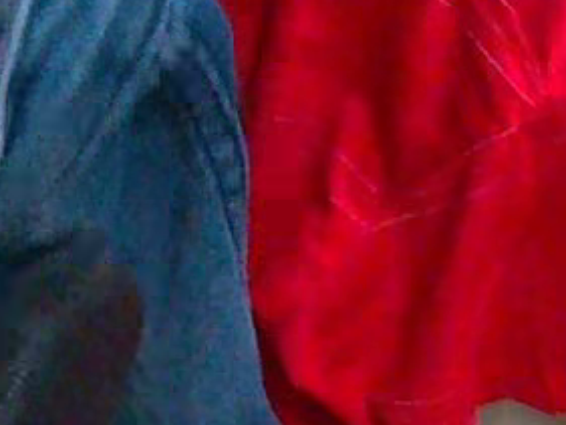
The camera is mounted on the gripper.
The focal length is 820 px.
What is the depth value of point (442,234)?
That's 0.313 meters.
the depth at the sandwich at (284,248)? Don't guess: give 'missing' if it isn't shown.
missing
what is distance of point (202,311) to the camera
Somewhere near 0.238 meters.
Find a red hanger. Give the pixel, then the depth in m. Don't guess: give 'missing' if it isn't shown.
missing
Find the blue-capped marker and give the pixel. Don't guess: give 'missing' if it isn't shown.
missing
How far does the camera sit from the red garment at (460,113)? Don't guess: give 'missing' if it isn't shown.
About 0.288 meters from the camera.
